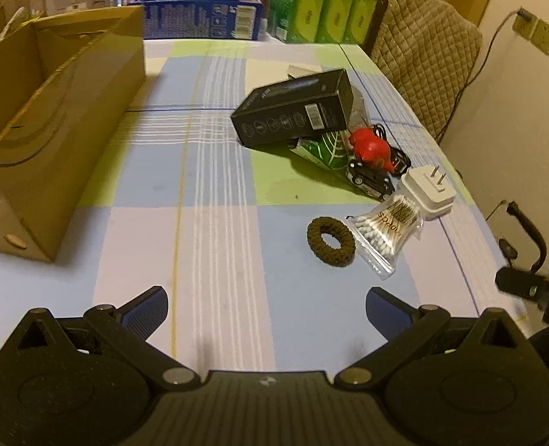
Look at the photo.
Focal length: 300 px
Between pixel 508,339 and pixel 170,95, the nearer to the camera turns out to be pixel 508,339.
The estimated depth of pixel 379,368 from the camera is 6.4 cm.
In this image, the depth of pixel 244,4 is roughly 48.1 cm.
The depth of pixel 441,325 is 7.9 cm.
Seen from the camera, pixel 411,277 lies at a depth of 27.6 cm.
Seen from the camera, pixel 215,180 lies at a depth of 31.1 cm.
